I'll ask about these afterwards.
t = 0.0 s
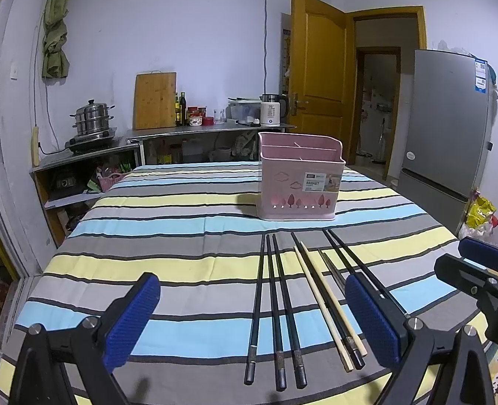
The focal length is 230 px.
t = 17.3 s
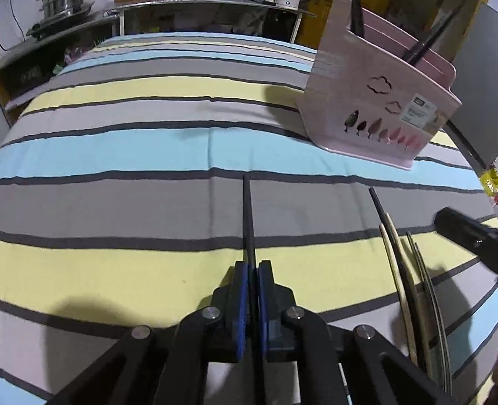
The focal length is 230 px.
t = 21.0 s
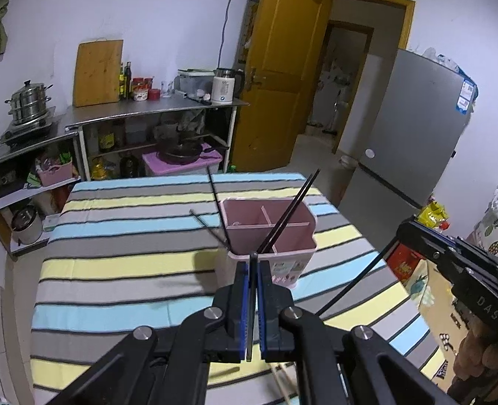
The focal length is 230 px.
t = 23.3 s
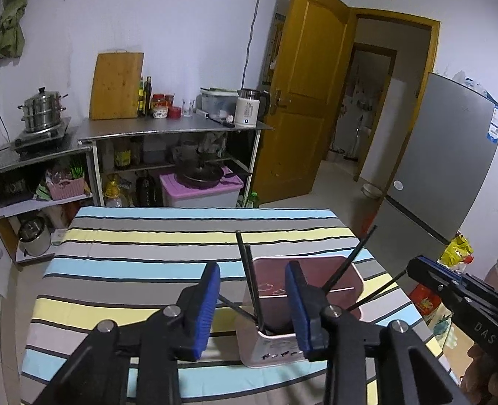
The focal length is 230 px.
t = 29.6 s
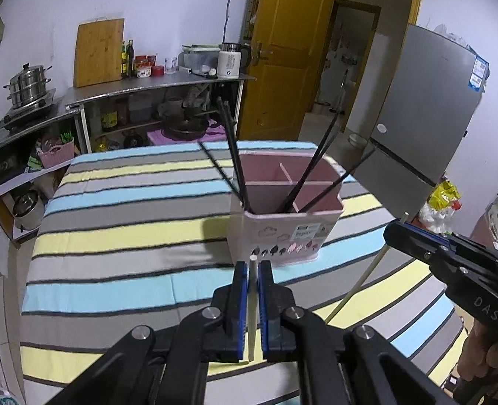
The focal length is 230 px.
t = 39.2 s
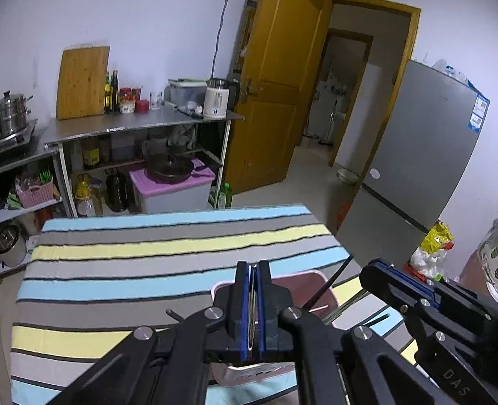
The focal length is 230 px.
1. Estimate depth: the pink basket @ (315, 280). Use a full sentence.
The camera is separated from the pink basket @ (315, 280) by 284 mm.
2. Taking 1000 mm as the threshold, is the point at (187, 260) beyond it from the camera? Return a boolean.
false
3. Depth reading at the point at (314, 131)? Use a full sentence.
From where the picture was taken, the point at (314, 131) is about 3636 mm away.
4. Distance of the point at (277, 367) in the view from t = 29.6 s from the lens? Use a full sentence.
The camera sees the point at (277, 367) in the view from t = 29.6 s at a depth of 223 mm.
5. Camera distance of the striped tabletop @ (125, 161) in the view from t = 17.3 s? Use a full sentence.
The striped tabletop @ (125, 161) in the view from t = 17.3 s has a depth from the camera of 150 mm.
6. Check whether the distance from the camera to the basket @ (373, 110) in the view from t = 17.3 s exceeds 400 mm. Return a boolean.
false
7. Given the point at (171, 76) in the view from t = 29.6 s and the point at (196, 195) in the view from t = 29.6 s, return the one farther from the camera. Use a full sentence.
Of the point at (171, 76) in the view from t = 29.6 s and the point at (196, 195) in the view from t = 29.6 s, the one with the larger depth is the point at (171, 76) in the view from t = 29.6 s.
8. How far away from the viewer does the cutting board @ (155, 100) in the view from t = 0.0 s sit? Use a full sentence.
The camera is separated from the cutting board @ (155, 100) in the view from t = 0.0 s by 1478 mm.
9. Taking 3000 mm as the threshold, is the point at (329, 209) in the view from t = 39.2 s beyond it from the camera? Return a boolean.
false
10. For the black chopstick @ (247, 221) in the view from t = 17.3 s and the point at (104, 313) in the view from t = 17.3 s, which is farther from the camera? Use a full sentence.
Between the black chopstick @ (247, 221) in the view from t = 17.3 s and the point at (104, 313) in the view from t = 17.3 s, the one lying at greater depth is the black chopstick @ (247, 221) in the view from t = 17.3 s.
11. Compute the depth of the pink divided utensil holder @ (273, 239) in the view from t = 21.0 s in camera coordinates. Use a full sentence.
The camera sees the pink divided utensil holder @ (273, 239) in the view from t = 21.0 s at a depth of 336 mm.
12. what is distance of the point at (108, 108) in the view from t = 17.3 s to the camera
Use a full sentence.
The point at (108, 108) in the view from t = 17.3 s sits 180 mm from the camera.
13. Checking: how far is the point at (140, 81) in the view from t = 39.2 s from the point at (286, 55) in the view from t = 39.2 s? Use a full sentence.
The actual distance between the point at (140, 81) in the view from t = 39.2 s and the point at (286, 55) in the view from t = 39.2 s is close to 1069 mm.
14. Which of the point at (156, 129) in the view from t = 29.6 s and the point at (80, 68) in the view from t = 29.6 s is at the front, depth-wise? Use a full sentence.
When the point at (156, 129) in the view from t = 29.6 s and the point at (80, 68) in the view from t = 29.6 s are compared by distance to the camera, the closer is the point at (80, 68) in the view from t = 29.6 s.
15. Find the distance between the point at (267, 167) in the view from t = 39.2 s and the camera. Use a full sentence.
The estimated depth of the point at (267, 167) in the view from t = 39.2 s from the camera is 2063 mm.
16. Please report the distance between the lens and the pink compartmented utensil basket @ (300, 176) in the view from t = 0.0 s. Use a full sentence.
The photo places the pink compartmented utensil basket @ (300, 176) in the view from t = 0.0 s at a depth of 368 mm.
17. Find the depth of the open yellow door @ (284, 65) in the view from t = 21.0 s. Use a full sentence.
The range from the camera to the open yellow door @ (284, 65) in the view from t = 21.0 s is 1613 mm.
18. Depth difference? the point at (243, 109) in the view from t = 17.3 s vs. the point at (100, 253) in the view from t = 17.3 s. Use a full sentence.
The depth offset of the point at (243, 109) in the view from t = 17.3 s relative to the point at (100, 253) in the view from t = 17.3 s is 98 mm.
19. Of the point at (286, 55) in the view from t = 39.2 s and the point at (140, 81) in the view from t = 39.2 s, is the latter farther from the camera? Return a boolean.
false
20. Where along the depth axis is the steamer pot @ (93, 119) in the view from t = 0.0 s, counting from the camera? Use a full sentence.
The depth at the steamer pot @ (93, 119) in the view from t = 0.0 s is 1095 mm.
